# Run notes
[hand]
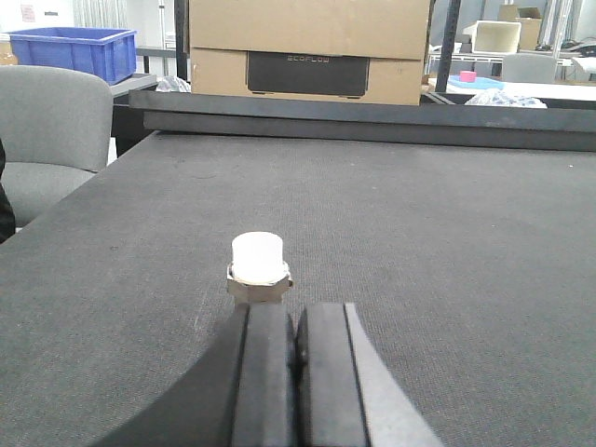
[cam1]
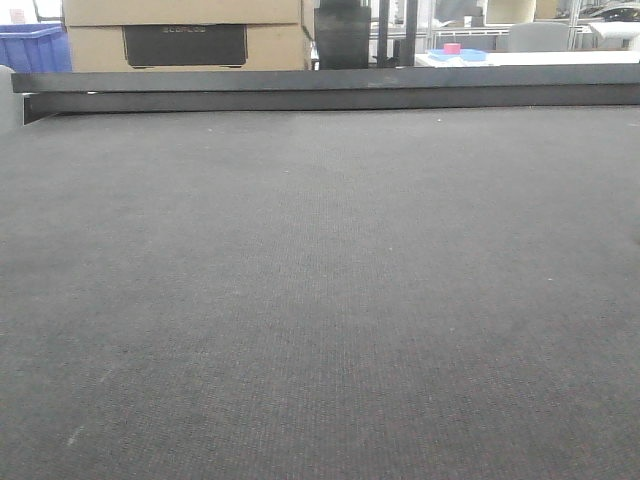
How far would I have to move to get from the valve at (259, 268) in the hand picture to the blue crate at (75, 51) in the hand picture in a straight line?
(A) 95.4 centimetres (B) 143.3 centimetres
B
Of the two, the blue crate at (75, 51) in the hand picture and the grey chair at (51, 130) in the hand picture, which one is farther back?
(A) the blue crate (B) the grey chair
A
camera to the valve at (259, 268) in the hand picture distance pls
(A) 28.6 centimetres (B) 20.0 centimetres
A
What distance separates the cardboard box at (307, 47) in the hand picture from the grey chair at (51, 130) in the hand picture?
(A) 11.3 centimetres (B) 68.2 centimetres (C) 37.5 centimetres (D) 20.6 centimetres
B
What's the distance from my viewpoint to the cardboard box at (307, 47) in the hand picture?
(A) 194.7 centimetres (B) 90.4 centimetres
B
